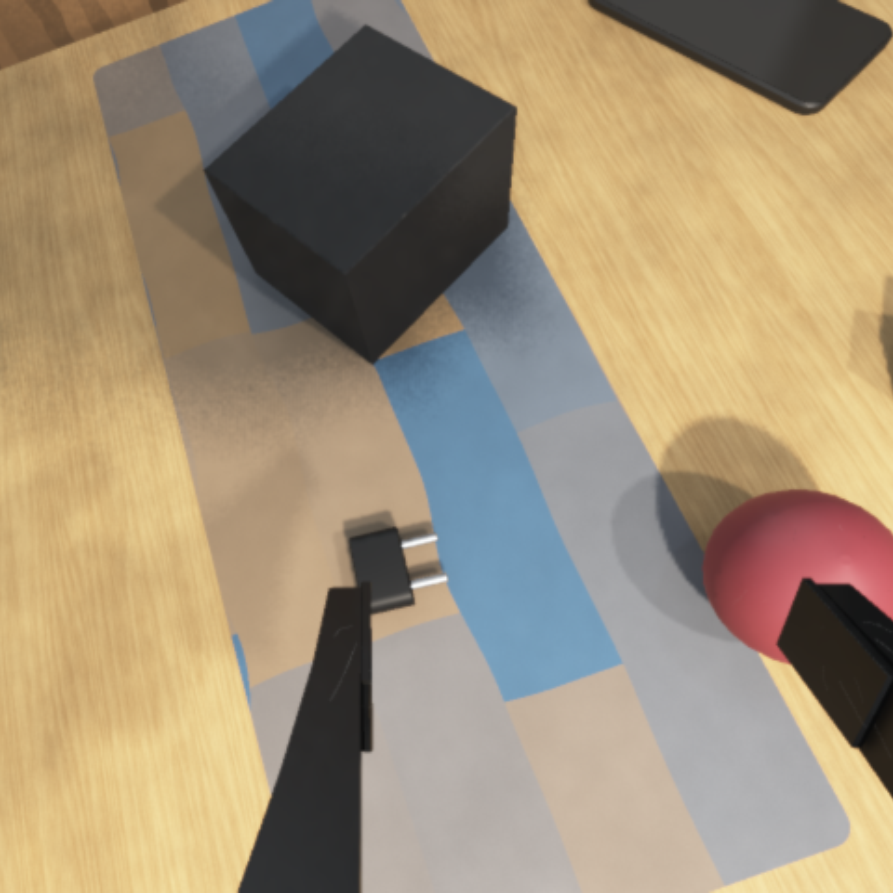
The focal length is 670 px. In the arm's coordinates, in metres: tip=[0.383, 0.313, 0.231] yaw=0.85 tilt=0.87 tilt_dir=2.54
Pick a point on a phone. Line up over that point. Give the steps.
Phone: pixel (765, 41)
Spot straight below the gripper: (515, 662)
Gap right in the image ≈ 0.168 m
Gap up in the image ≈ 0.331 m
Image right, in the arm's axes = (cos(yaw), sin(yaw)) = (cos(0.85), sin(0.85)) = (0.660, 0.751)
Image up, in the arm's axes = (-sin(yaw), cos(yaw)) = (-0.751, 0.660)
Move = gap right · image right + gap up · image up = 0.168 · (0.660, 0.751) + 0.331 · (-0.751, 0.660) = (-0.138, 0.345) m
Goal = tip + move = (0.383, 0.313) + (-0.138, 0.345) = (0.245, 0.658) m
Length of the move = √((-0.138)² + 0.345²) = 0.372 m
Lined up before moving (within 0.02 m)? 0.372 ≥ 0.02, so no
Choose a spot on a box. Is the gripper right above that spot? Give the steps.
Box: pixel (371, 188)
Spot straight below the gripper: (515, 662)
Gap right in the image ≈ -0.049 m
Gap up in the image ≈ 0.192 m
Image right, in the arm's axes = (cos(yaw), sin(yaw)) = (cos(0.85), sin(0.85)) = (0.660, 0.751)
Image up, in the arm's axes = (-sin(yaw), cos(yaw)) = (-0.751, 0.660)
Move = gap right · image right + gap up · image up = -0.049 · (0.660, 0.751) + 0.192 · (-0.751, 0.660) = (-0.177, 0.090) m
Goal = tip + move = (0.383, 0.313) + (-0.177, 0.090) = (0.206, 0.403) m
Length of the move = √((-0.177)² + 0.090²) = 0.199 m
Lined up (within 0.02 m)? 0.199 ≥ 0.02, so no
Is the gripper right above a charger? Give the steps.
Charger: pixel (389, 568)
Spot straight below the gripper: (515, 662)
Gap right in the image ≈ -0.052 m
Gap up in the image ≈ 0.041 m
Image right, in the arm's axes = (cos(yaw), sin(yaw)) = (cos(0.85), sin(0.85)) = (0.660, 0.751)
Image up, in the arm's axes = (-sin(yaw), cos(yaw)) = (-0.751, 0.660)
Move = gap right · image right + gap up · image up = -0.052 · (0.660, 0.751) + 0.041 · (-0.751, 0.660) = (-0.065, -0.012) m
Goal = tip + move = (0.383, 0.313) + (-0.065, -0.012) = (0.318, 0.301) m
Length of the move = √((-0.065)² + (-0.012)²) = 0.066 m
Lined up (within 0.02 m)? 0.066 ≥ 0.02, so no
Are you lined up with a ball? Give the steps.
Ball: pixel (793, 549)
Spot straight below the gripper: (515, 662)
Gap right in the image ≈ 0.094 m
Gap up in the image ≈ 0.033 m
Image right, in the arm's axes = (cos(yaw), sin(yaw)) = (cos(0.85), sin(0.85)) = (0.660, 0.751)
Image up, in the arm's axes = (-sin(yaw), cos(yaw)) = (-0.751, 0.660)
Move = gap right · image right + gap up · image up = 0.094 · (0.660, 0.751) + 0.033 · (-0.751, 0.660) = (0.037, 0.092) m
Goal = tip + move = (0.383, 0.313) + (0.037, 0.092) = (0.420, 0.405) m
Length of the move = √(0.037² + 0.092²) = 0.099 m
Lined up (within 0.02 m)? 0.099 ≥ 0.02, so no
